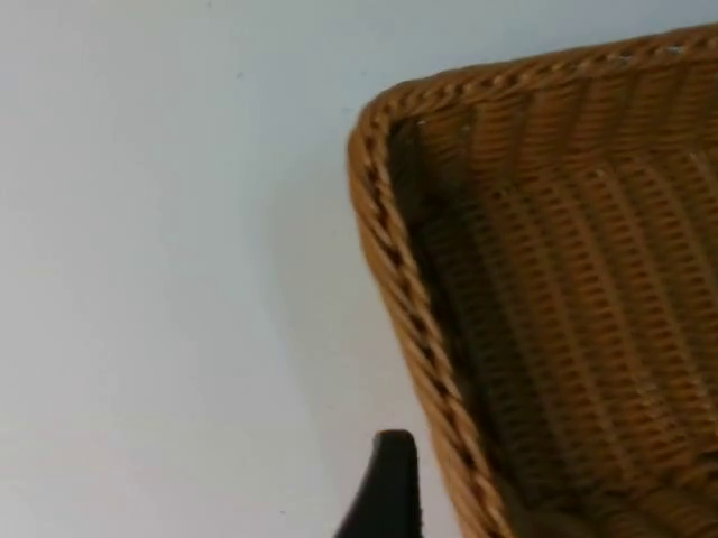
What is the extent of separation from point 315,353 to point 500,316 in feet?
0.250

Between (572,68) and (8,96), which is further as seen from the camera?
(8,96)

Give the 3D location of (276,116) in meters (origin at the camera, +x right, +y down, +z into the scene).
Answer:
(-0.039, -0.074, 0.307)

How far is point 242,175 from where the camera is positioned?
0.299 metres

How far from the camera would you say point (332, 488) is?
0.881ft

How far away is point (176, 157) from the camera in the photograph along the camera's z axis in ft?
0.979

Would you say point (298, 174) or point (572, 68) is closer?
point (572, 68)

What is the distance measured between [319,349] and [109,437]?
0.286 feet

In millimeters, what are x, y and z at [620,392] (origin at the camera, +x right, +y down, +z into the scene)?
(100, 43, 269)

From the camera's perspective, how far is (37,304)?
0.277 m

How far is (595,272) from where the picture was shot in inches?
11.04

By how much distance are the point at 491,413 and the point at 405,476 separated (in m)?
0.171

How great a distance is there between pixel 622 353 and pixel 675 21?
0.172 metres

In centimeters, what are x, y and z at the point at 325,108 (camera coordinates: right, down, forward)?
(-1.7, -7.8, 31.0)

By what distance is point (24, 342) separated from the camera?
0.273 m

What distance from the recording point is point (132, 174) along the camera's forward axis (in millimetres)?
295

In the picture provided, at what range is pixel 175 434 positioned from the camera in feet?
0.884

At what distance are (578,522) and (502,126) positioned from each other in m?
0.145

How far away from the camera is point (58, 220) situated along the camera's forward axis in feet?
0.942

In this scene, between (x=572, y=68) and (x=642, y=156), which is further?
(x=642, y=156)

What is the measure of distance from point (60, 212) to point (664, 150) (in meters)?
0.255
